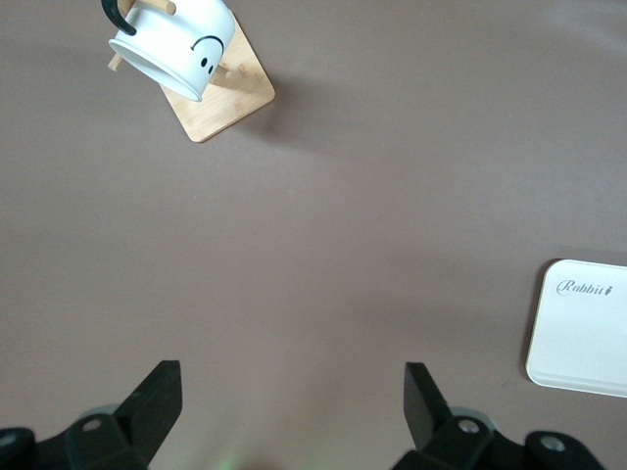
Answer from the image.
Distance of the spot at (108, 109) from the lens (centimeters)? 63.6 centimeters
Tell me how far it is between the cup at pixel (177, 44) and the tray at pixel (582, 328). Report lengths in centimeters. 72.0 centimeters
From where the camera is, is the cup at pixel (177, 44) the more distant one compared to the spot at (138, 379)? no
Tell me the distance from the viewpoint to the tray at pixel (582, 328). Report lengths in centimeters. 63.2 centimeters
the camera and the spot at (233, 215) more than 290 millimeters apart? yes
